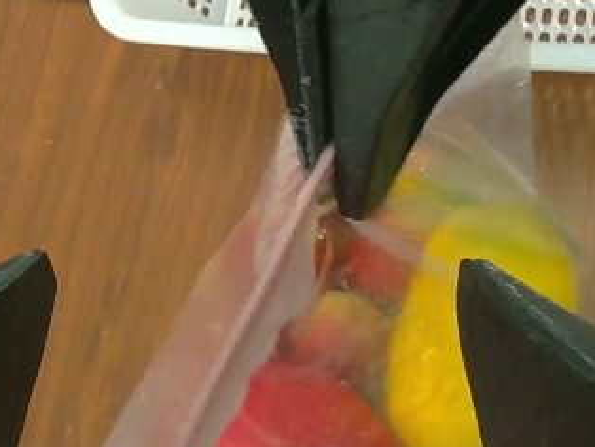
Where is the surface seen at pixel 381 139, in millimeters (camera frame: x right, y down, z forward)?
(15, -15, 130)

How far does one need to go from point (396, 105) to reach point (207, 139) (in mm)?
382

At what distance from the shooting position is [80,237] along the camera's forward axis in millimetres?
512

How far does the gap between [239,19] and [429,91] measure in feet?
1.257

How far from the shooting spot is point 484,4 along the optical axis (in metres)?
0.128

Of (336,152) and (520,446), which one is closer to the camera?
(520,446)

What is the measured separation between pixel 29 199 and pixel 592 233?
0.377 m

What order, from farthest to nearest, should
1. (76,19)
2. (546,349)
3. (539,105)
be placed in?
(76,19)
(539,105)
(546,349)

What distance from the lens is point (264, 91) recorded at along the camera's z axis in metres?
0.486

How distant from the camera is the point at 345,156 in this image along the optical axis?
13.9 centimetres

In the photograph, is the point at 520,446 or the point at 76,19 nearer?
the point at 520,446

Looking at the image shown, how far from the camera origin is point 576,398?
0.302 ft

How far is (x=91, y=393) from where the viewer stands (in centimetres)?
48.9

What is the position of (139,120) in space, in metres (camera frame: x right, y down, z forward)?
(-0.111, -0.073, 0.513)

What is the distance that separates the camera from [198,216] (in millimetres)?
486

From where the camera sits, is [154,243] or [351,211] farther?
[154,243]

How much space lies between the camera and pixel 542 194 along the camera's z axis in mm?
415

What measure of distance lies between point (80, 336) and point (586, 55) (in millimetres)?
357

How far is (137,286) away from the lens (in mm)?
491

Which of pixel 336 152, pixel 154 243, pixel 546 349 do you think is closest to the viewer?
pixel 546 349

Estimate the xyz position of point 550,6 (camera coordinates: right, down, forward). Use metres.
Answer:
(0.151, -0.129, 0.430)

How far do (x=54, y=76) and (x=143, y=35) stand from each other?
0.574ft

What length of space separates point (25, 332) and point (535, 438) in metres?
0.088
